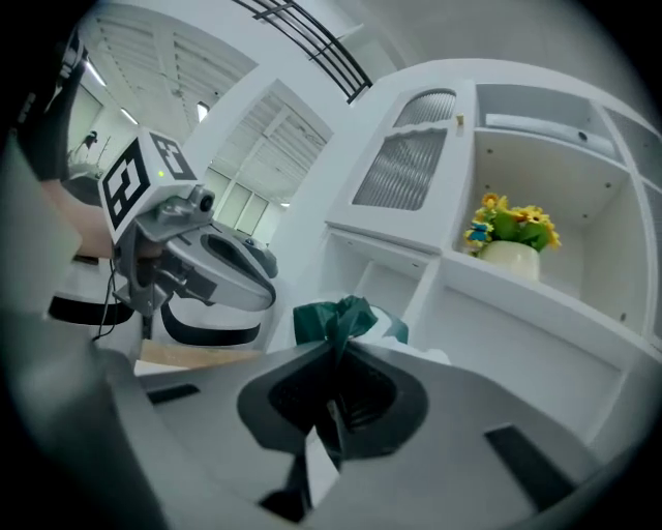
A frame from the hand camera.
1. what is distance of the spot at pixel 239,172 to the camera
371.7 cm.
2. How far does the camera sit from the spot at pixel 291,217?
119.8 cm.
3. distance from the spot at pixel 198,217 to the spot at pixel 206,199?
2.1 cm.
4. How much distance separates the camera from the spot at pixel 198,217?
12.6 cm.
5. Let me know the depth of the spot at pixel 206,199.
12.8 cm.
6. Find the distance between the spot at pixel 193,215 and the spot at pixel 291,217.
114.1 cm.
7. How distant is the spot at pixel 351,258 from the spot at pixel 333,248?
8.4 cm.
